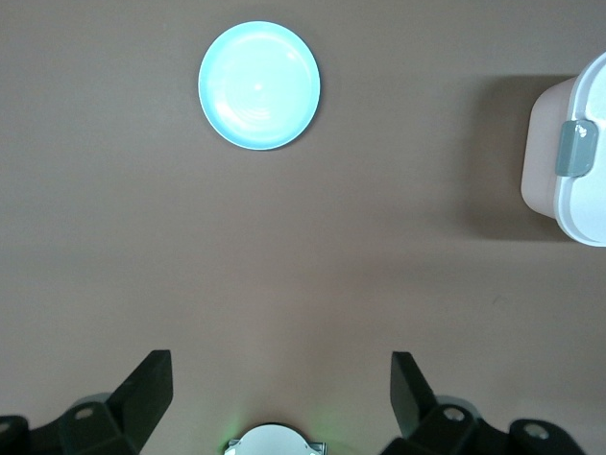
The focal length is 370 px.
Q1. Less than 30 centimeters from the camera: is that where the spot at pixel column 422, row 248 is?
A1. Nope

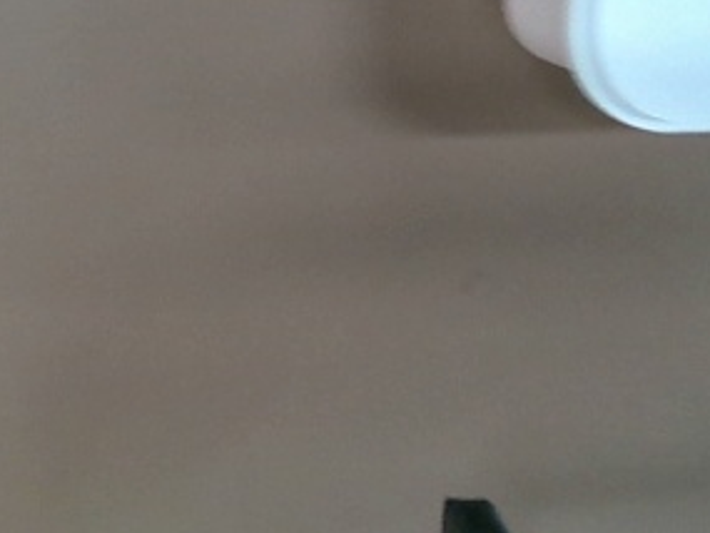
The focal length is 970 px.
Q2. Less than 40 centimeters from the camera: is that where the spot at pixel column 28, row 332 is?
A2. Nope

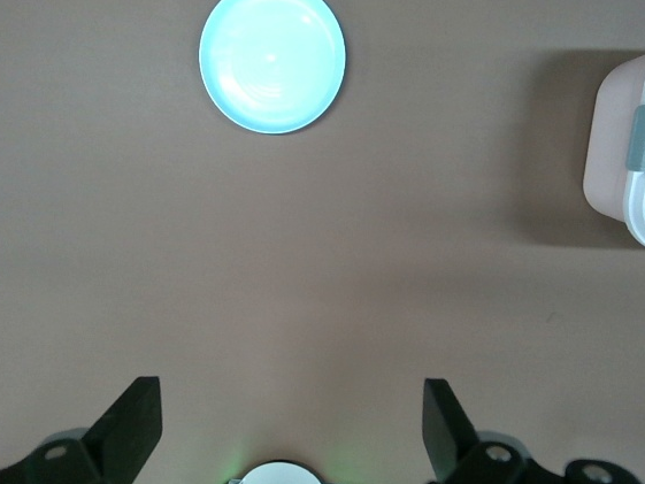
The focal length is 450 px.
Q3. Less than 29 centimeters from the camera: is that where the spot at pixel column 242, row 296 is?
A3. Nope

